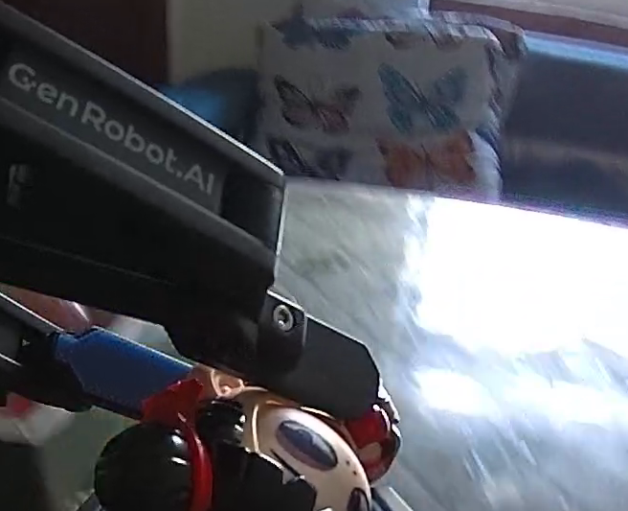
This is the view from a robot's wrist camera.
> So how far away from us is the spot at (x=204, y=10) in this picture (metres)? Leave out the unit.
2.091
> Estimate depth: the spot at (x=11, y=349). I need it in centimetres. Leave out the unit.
16.3
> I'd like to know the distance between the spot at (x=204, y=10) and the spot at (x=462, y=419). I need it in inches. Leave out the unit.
77.8
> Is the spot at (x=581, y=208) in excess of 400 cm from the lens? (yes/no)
No.
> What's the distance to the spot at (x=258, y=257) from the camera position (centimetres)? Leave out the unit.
11.1
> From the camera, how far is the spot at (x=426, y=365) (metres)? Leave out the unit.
0.388
